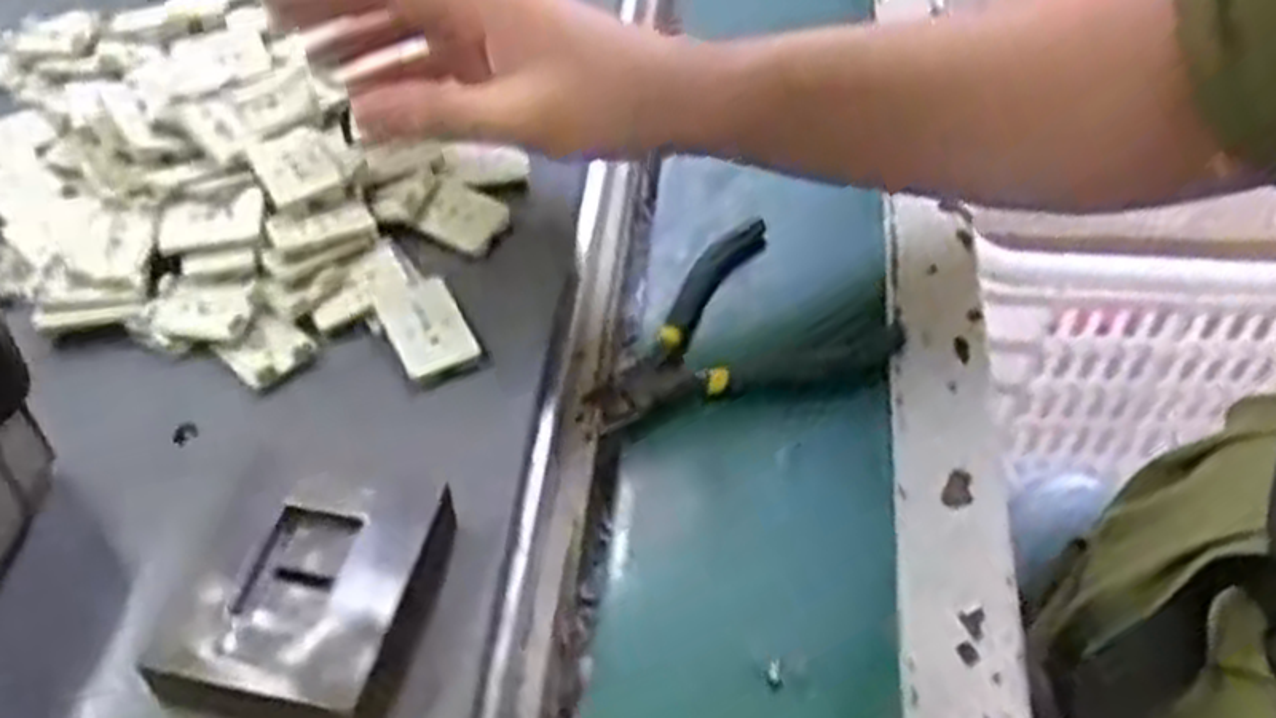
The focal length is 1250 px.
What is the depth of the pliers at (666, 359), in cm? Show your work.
Edges: (590, 398), (901, 327)
Real size across the line of sight ~ 13.1 cm
Size in pixels = sqrt((901 - 590)**2 + (398 - 327)**2) = 319 px
Depth = focal length * real size / size in pixels = 1250 * 13.1 / 319 = 51.3 cm
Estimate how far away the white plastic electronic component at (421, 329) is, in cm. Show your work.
Edges: (402, 283), (448, 372)
Real size across the line of sight ~ 3.7 cm
Size in pixels = sqrt((448 - 402)**2 + (372 - 283)**2) = 100 px
Depth = focal length * real size / size in pixels = 1250 * 3.7 / 100 = 46.2 cm
